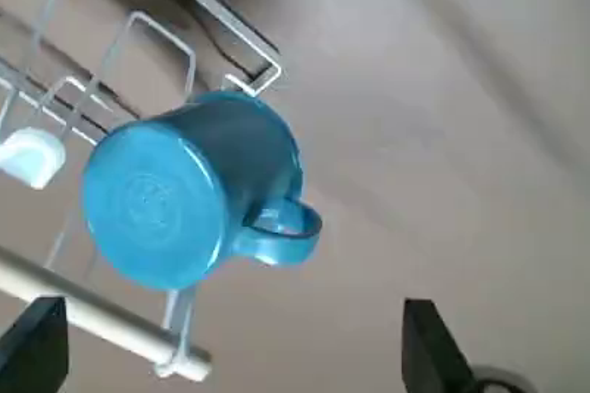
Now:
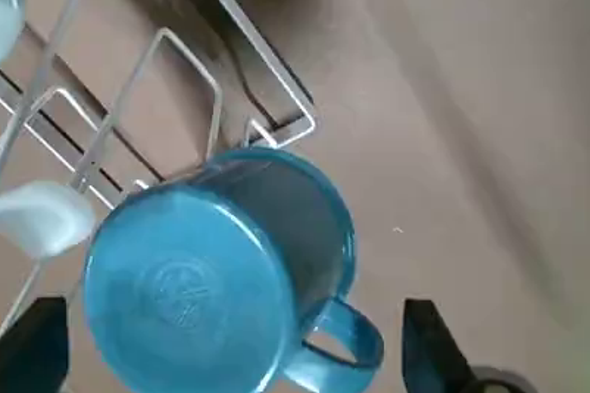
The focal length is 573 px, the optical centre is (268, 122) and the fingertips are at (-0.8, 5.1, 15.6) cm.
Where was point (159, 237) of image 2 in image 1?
[123, 161]
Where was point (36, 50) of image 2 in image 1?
[24, 38]
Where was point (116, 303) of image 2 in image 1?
[104, 213]
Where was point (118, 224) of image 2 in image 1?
[99, 155]
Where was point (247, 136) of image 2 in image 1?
[224, 86]
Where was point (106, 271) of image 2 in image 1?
[94, 190]
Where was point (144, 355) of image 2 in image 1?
[130, 249]
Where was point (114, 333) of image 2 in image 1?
[107, 237]
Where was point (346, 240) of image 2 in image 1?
[291, 157]
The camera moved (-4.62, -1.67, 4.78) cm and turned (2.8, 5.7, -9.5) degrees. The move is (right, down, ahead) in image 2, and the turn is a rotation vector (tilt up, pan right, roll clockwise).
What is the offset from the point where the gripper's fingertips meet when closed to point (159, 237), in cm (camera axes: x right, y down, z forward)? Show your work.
In image 1: (123, 161)
Lens distortion: small
With the camera's turn undone = (123, 161) rotated by (-2.8, -5.7, 9.5) degrees = (53, 161)
Disparity in x = 53 - 159 = -106 px
Pixels from centre = 53 - 268 = -215 px
Depth = (focal length × move right - pixels from centre × move ahead) / disparity = (573 × (-4.62) - (-215) × 4.78) / (-106) = (-2647.26 - (-1027.7)) / (-106) = -1619.56 / (-106) = 15.3 cm
Right of the camera = (x - centre x) × depth / focal length = (159 - 268) × 15.3 / 573 = -2.9 cm
Down from the camera = (y - centre y) × depth / focal length = (237 - 122) × 15.3 / 573 = 3.1 cm
From the fingertips = (right, down, depth) - fingertips = (-2.9, 3.1, 15.3) - (-0.8, 5.1, 15.6) = (-2.1, -2.0, -0.3) cm
If I closed now, would that point be between the fingertips? no
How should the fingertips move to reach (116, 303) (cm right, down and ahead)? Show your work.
In image 1: (104, 213)
Lens distortion: small
With the camera's turn undone = (104, 213) rotated by (-2.8, -5.7, 9.5) degrees = (23, 211)
Disparity in x = 23 - 116 = -93 px
Pixels from centre = 23 - 268 = -245 px
Depth = (focal length × move right - pixels from centre × move ahead) / disparity = (573 × (-4.62) - (-245) × 4.78) / (-93) = (-2647.26 - (-1171.1)) / (-93) = -1476.16 / (-93) = 15.9 cm
Right of the camera = (x - centre x) × depth / focal length = (116 - 268) × 15.9 / 573 = -4.2 cm
Down from the camera = (y - centre y) × depth / focal length = (303 - 122) × 15.9 / 573 = 5.0 cm
From the fingertips = (right, down, depth) - fingertips = (-4.2, 5.0, 15.9) - (-0.8, 5.1, 15.6) = (-3.4, -0.1, 0.3) cm
If I closed now, would that point be between the fingertips? maybe
